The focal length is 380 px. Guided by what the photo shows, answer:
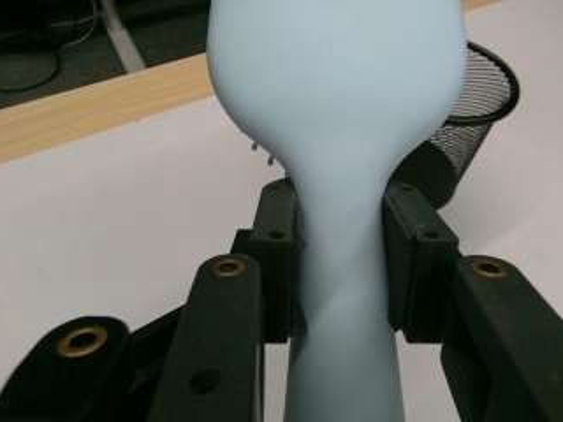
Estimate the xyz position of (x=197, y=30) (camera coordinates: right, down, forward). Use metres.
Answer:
(-0.337, -0.737, 1.586)

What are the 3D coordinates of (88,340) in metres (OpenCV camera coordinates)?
(-0.031, 0.021, 0.064)

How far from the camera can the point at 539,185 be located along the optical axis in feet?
1.005

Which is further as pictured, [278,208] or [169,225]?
[169,225]

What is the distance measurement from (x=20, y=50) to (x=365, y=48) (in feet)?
5.884

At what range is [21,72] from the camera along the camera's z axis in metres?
1.414

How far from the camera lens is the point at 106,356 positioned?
0.192ft

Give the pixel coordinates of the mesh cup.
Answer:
(467, 113)

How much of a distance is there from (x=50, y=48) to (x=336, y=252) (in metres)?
1.770

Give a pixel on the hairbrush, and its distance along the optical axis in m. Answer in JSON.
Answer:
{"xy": [338, 218], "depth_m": 0.100}

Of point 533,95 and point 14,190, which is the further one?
point 533,95

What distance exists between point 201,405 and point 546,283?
0.948ft

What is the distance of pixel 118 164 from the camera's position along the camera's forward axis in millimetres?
318

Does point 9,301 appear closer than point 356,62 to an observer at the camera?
No

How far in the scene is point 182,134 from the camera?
33.8cm

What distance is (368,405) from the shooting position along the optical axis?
88 millimetres

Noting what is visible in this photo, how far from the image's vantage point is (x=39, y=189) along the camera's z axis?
11.89 inches

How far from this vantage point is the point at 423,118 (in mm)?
98

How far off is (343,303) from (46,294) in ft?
0.757
